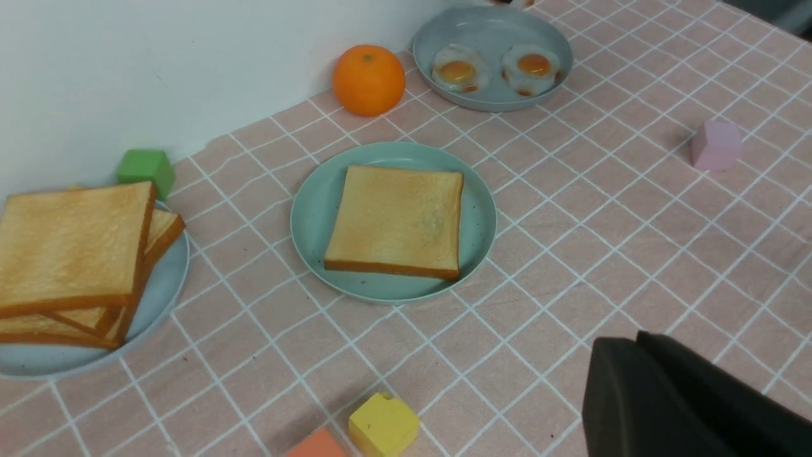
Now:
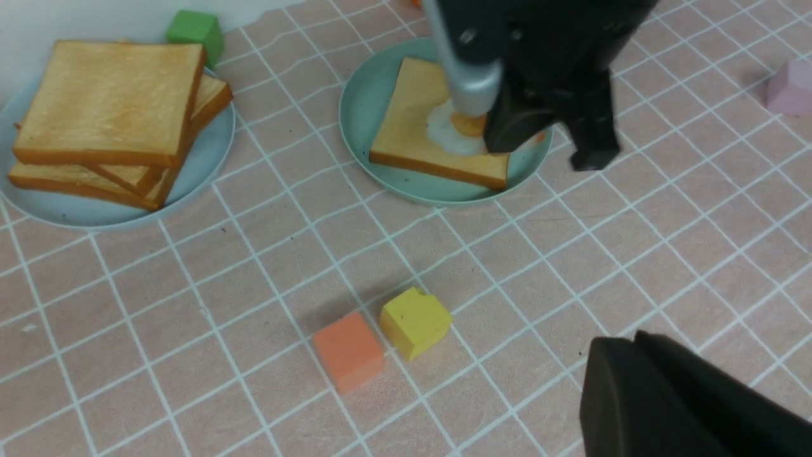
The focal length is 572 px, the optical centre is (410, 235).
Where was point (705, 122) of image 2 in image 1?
[639, 188]
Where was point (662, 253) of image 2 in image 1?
[617, 321]
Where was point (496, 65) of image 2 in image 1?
moved
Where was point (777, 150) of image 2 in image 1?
[710, 205]
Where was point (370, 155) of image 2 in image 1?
[325, 262]
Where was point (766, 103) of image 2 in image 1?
[693, 161]
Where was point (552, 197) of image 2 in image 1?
[505, 280]
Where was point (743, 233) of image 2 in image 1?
[691, 290]
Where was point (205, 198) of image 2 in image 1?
[164, 329]
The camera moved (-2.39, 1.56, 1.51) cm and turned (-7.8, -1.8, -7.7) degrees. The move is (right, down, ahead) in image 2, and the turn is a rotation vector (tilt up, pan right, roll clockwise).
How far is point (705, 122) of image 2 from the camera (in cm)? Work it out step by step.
In image 1: (639, 188)
Lens distortion: small
Corrected for the turn = (639, 188) rotated by (7.8, 1.8, 7.7) degrees = (674, 141)
Shift in x = 674 - 705 = -31 px
Pixels from centre = 674 - 410 = 264 px
Depth = (focal length * move right - pixels from centre * move ahead) / shift = (572 * (-2.39) - 264 * 1.51) / (-31) = (-1367.08 - 398.64) / (-31) = -1765.72 / (-31) = 57.0 cm
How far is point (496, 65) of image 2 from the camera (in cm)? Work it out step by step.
In image 1: it moved, so can't triangulate
Depth ≈ 33.8 cm
